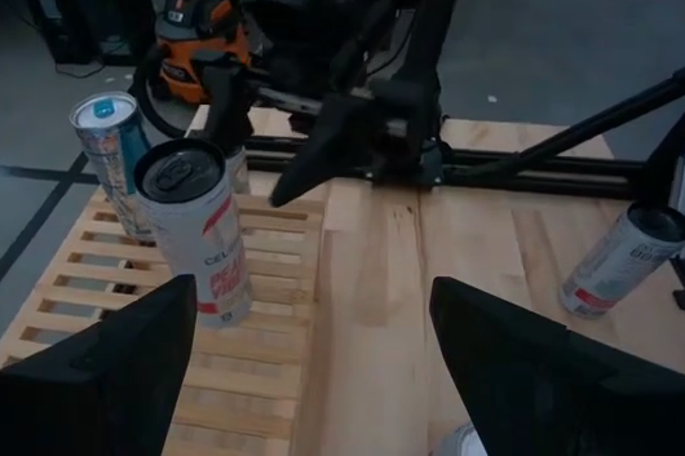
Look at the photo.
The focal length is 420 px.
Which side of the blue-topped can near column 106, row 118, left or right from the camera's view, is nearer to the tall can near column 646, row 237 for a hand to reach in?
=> right
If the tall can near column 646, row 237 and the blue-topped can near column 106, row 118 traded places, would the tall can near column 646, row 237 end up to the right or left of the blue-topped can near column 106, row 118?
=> left
